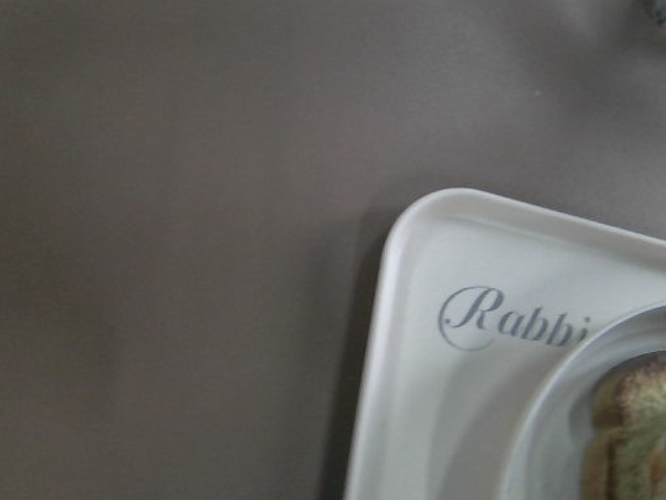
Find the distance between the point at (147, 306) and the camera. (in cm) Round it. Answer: 22 centimetres from the camera.
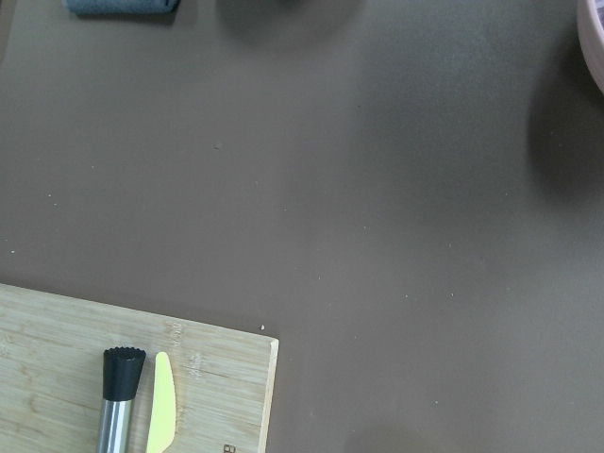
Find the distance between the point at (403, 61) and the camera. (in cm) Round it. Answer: 35 centimetres from the camera.
